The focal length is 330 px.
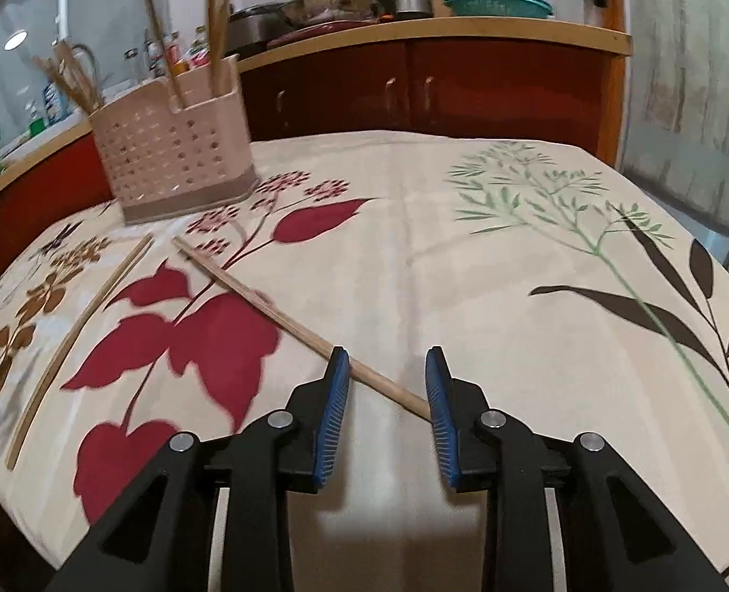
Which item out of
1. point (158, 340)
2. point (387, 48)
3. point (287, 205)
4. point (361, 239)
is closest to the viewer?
point (158, 340)

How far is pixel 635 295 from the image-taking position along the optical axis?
140 millimetres

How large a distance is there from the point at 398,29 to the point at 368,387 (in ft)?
2.097

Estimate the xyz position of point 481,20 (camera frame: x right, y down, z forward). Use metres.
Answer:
(0.187, -0.460, 0.380)

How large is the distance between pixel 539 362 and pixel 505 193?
170mm

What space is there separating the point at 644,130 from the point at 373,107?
1.081m

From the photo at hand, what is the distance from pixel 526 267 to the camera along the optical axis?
0.171 m

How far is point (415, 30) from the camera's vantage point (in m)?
0.455

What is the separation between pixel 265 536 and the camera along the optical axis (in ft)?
0.147

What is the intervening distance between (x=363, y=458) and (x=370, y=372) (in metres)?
0.037

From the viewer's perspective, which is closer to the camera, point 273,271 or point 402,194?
point 273,271

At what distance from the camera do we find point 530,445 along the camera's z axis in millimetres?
66

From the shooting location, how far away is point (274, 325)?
0.529ft

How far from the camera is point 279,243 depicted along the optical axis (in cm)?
22.4

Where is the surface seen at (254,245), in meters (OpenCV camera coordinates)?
(-0.080, -0.036, 0.228)

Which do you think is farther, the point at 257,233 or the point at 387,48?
the point at 387,48

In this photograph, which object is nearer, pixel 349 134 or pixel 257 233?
pixel 257 233

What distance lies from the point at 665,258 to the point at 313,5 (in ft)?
3.507

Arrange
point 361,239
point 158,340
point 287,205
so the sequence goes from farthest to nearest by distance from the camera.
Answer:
1. point 287,205
2. point 361,239
3. point 158,340

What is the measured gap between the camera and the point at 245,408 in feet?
0.414

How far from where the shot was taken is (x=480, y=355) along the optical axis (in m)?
0.132

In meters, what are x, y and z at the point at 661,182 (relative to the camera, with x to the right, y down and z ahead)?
(1.201, -0.442, 0.867)

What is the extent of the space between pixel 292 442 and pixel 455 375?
0.248ft
